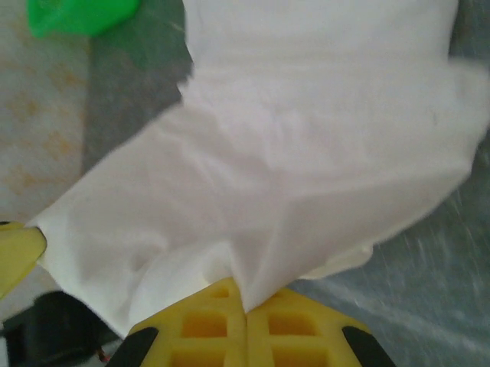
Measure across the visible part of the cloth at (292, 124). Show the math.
Real size ≈ 27.6 cm
Opposite edges: (40, 227), (450, 60)
Size in pixels = √((450 − 40)² + (227 − 60)²) = 443 px
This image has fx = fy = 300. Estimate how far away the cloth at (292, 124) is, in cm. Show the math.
Depth = focal length × real size ÷ size in pixels = 300 × 27.6 ÷ 443 = 18.7 cm
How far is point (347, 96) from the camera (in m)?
0.20
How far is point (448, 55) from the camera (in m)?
0.18
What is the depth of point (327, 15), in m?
0.21
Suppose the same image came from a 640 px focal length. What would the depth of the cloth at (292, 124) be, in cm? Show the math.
Depth = focal length × real size ÷ size in pixels = 640 × 27.6 ÷ 443 = 39.9 cm
